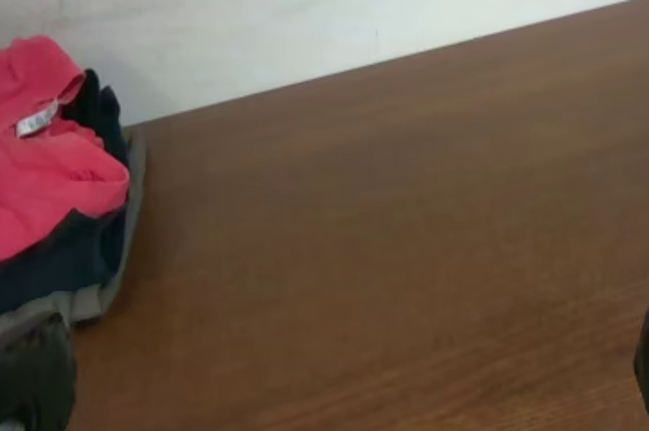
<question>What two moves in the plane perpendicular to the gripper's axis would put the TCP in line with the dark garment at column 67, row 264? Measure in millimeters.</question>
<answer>Left: 178 mm / down: 155 mm.</answer>
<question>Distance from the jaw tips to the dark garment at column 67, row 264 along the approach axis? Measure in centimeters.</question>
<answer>21.1 cm.</answer>
